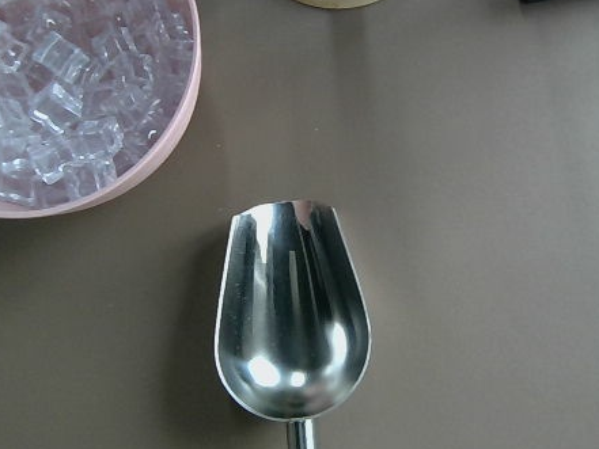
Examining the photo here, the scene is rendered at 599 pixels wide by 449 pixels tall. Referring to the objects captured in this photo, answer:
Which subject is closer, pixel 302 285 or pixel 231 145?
pixel 302 285

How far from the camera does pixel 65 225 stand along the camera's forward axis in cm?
46.3

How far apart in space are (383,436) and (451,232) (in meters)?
0.147

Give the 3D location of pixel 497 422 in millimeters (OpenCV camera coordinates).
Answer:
(134, 134, 419)

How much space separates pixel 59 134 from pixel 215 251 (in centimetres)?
12.8

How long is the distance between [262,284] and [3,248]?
0.634ft

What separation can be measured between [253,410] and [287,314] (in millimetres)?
66

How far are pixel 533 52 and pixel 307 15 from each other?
0.170 meters

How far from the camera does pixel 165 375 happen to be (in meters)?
0.441

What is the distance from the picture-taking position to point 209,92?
18.48 inches

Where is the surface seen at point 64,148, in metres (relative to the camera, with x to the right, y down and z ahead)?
(-0.147, -0.048, 0.403)

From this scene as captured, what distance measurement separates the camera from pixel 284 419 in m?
0.384

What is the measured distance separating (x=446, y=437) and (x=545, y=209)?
17.2 cm

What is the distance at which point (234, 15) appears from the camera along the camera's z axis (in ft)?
1.563

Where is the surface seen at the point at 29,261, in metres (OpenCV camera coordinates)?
(-0.193, 0.026, 0.461)

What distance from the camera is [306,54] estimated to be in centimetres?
46.7

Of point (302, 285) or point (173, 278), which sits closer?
point (302, 285)

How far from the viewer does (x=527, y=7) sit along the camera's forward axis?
458mm

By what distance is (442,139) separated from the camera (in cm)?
45.0

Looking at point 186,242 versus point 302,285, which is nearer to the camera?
point 302,285

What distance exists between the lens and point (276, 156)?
0.458m
